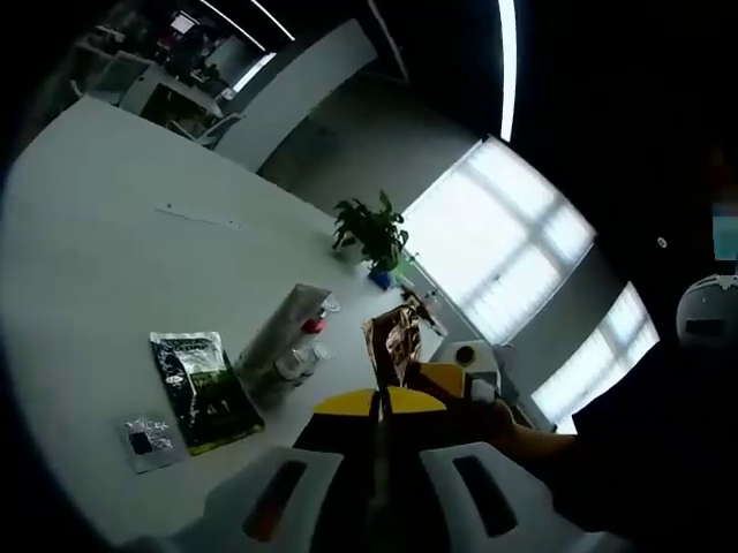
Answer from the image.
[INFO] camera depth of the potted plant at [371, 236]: 3.5 ft
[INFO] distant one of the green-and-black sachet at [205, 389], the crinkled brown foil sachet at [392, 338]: the green-and-black sachet
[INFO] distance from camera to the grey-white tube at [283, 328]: 0.9 ft
